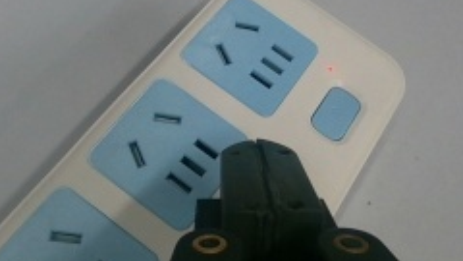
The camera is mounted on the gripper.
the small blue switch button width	1.2 cm
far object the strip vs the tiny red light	the tiny red light
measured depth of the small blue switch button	13.3 cm
